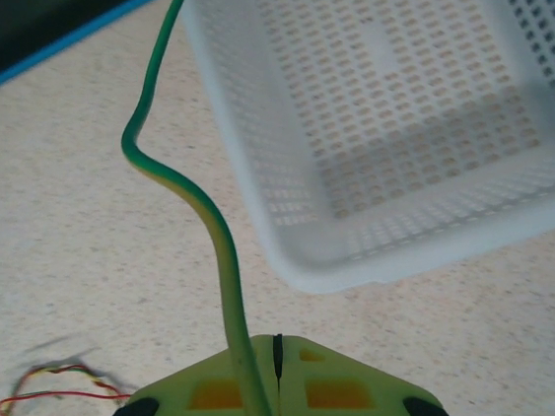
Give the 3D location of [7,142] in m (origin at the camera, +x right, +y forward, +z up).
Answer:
(-0.300, 0.422, 0.073)

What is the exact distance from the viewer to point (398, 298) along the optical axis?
32.3cm

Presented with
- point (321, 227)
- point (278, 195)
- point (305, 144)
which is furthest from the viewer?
point (305, 144)

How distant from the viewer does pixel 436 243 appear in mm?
223

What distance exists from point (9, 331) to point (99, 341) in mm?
111

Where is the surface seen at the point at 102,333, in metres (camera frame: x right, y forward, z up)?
(-0.175, 0.380, -0.126)

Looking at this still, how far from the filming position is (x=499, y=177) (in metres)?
0.301

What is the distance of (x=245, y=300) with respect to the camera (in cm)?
35.1

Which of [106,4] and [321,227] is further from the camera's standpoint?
[106,4]

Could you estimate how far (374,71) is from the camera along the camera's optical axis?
0.333m

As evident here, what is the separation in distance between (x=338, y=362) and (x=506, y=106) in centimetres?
31.0

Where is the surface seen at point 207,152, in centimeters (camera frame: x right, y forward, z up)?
(-6.7, 36.9, 5.3)

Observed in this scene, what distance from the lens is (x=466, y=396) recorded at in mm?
306

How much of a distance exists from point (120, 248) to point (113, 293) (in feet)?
0.147

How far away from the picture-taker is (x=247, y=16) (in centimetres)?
35.3

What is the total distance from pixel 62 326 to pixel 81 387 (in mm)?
64

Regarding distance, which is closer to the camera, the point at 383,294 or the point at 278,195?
the point at 278,195

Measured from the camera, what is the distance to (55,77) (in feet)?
1.357

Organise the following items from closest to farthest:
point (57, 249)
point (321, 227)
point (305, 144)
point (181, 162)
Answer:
point (321, 227) → point (305, 144) → point (181, 162) → point (57, 249)

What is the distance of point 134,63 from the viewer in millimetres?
393

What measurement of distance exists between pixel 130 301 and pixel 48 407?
0.146 metres

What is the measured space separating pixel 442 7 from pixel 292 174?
0.629 ft

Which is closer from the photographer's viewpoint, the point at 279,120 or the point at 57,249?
the point at 279,120
